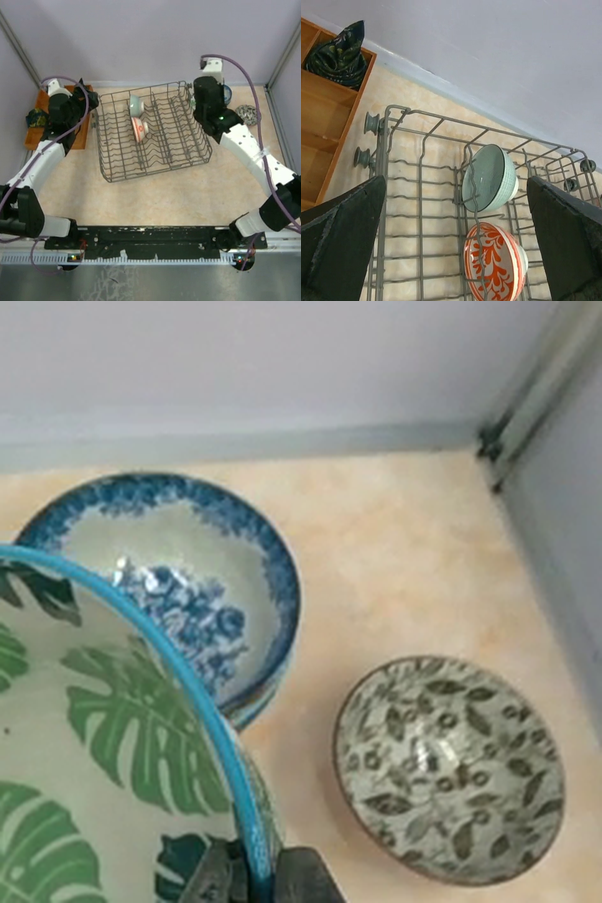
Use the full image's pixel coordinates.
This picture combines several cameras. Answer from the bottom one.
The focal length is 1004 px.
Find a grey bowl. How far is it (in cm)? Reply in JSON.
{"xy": [452, 763], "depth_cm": 52.1}
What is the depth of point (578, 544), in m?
0.64
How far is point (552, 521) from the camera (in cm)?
65.7
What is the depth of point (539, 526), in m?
0.65
